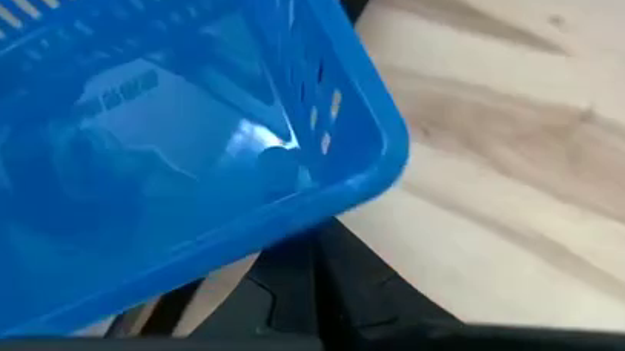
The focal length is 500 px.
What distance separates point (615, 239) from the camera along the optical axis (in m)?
0.165

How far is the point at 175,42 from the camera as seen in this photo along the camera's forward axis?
0.178 m

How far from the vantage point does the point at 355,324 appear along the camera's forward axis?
0.066 metres

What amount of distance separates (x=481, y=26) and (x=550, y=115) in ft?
0.129

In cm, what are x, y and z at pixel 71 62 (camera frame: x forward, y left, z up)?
(18.3, 9.5, 4.5)

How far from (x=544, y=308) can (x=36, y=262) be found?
0.172 meters

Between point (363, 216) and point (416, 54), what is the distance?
6.3 cm

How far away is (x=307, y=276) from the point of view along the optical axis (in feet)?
0.245

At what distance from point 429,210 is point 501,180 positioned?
25mm

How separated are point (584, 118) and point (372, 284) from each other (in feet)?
0.430

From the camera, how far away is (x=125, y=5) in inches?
7.16

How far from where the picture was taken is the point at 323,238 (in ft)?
0.299

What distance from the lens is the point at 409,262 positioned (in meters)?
0.173

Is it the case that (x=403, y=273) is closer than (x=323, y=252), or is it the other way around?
(x=323, y=252)

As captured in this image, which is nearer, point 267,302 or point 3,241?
point 267,302

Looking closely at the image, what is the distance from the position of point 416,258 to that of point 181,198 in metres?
0.082

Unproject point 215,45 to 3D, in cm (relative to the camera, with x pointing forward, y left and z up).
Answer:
(17.6, 3.5, 4.7)

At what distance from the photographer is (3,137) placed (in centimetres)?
18.3

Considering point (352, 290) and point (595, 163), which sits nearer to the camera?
point (352, 290)

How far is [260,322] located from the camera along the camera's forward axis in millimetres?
61

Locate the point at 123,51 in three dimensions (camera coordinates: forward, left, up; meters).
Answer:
(0.180, 0.072, 0.048)
